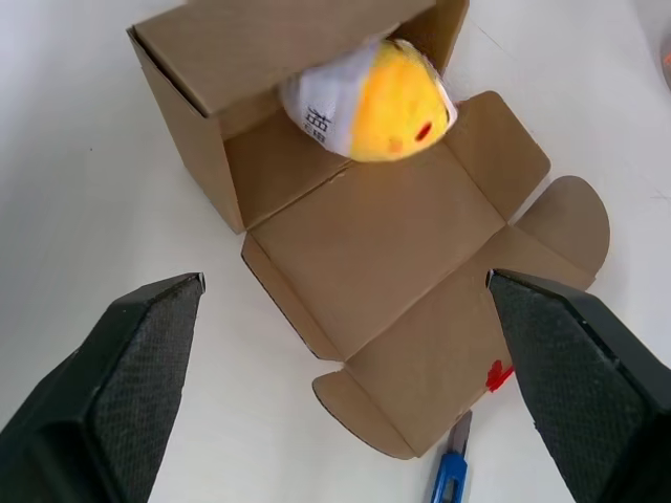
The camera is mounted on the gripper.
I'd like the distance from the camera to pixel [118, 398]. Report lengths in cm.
6.2 cm

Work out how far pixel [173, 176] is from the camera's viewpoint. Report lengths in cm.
24.7 cm

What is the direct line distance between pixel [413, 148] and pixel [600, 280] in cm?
15.2 cm

